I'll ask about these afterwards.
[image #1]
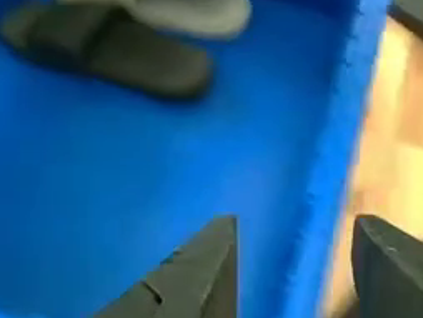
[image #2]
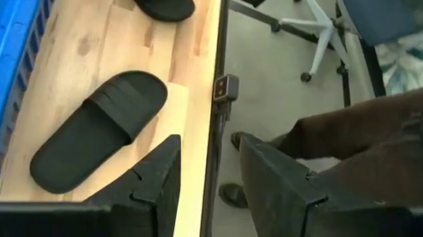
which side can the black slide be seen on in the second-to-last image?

left

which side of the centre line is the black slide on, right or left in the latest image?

left

